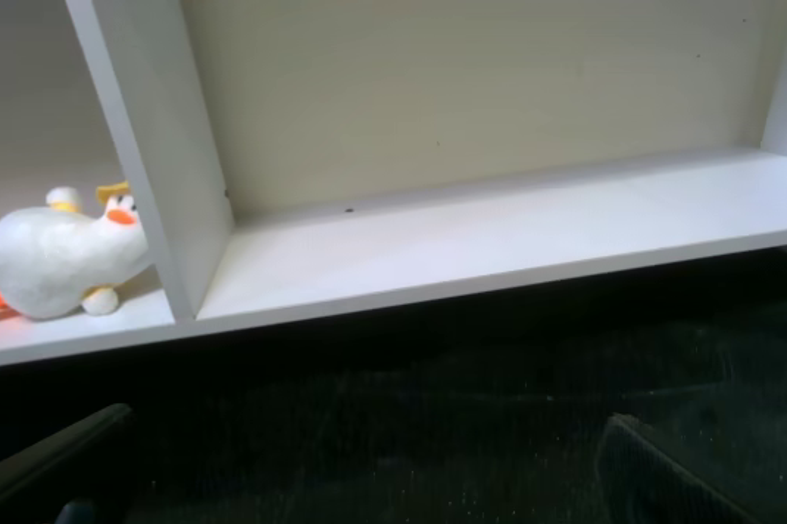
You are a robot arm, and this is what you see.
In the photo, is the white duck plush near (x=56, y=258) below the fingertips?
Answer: no
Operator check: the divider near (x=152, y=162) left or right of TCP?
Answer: left
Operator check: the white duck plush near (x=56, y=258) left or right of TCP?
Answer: left
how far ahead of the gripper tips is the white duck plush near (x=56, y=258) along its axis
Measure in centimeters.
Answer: approximately 18.8cm
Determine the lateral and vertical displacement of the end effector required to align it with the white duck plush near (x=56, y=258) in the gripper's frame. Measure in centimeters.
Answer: left by 19.8cm / down by 6.1cm
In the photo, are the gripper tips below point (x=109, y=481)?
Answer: no
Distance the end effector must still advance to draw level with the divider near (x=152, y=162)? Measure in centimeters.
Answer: approximately 19.1cm
